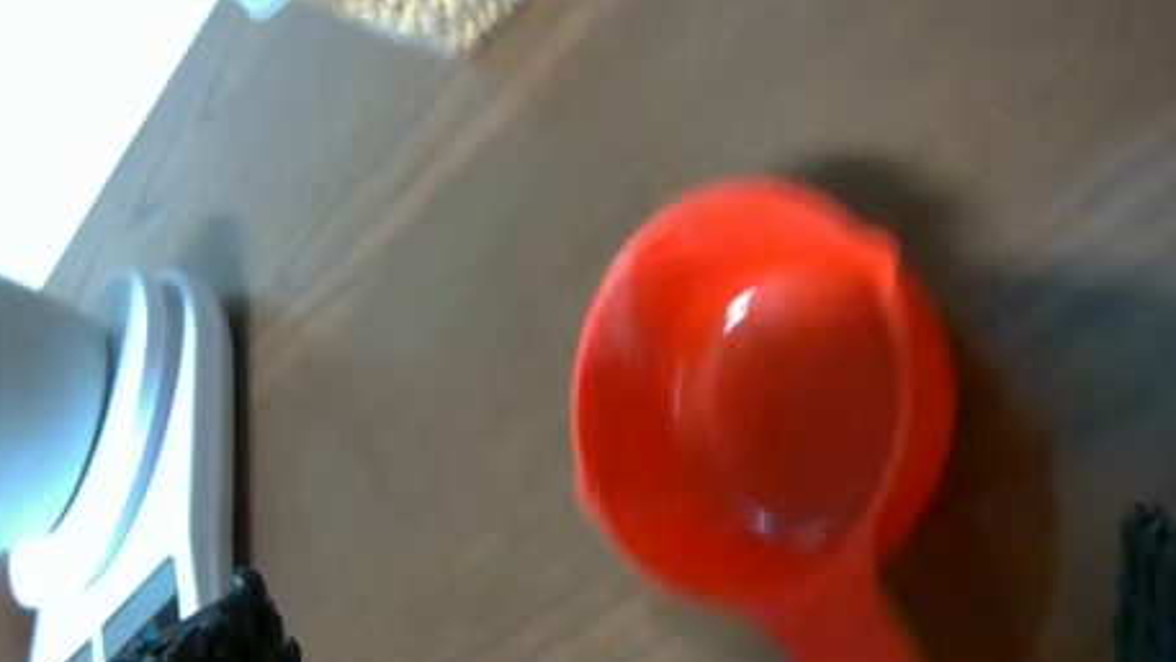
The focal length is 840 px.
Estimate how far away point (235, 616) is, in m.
0.09
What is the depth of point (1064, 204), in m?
0.14
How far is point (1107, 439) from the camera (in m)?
0.12
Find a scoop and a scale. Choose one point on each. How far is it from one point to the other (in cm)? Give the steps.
Scoop: at (765, 385), depth ≈ 15.7 cm
Scale: at (124, 570), depth ≈ 30.9 cm
Gap in the image plane ≈ 23.6 cm
Depth gap = 30.9 − 15.7 = 15.2 cm
Total distance = √(gap in the image plane² + depth gap²) = √(23.6² + 15.2²) = 28.1 cm
